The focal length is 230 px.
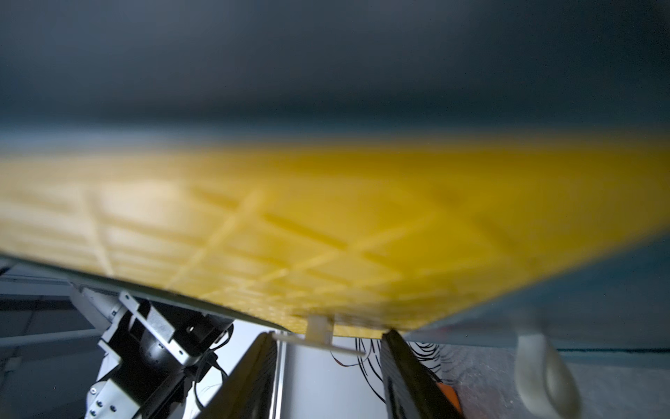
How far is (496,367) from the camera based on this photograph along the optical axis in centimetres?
30.1

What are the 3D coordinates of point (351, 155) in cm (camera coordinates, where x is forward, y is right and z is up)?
(3.3, 0.3, 0.7)

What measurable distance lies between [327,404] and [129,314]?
0.55 meters

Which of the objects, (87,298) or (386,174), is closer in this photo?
(386,174)

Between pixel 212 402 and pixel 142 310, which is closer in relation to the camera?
pixel 212 402

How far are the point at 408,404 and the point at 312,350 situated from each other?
635mm

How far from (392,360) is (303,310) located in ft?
0.13

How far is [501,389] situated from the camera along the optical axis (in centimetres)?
29.0

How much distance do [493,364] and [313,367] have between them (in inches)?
17.41

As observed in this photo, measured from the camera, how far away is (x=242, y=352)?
0.64m

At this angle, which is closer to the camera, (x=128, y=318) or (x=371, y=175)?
(x=371, y=175)

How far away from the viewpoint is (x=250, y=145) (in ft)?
0.11

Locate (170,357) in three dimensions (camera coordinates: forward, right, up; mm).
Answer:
(199, -135, -118)

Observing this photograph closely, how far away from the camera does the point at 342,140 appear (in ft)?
0.11

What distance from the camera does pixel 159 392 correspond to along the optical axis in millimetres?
206

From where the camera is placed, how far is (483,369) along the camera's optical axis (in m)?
0.33

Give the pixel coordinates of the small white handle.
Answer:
(318, 328)

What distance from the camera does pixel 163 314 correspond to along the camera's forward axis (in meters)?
0.14
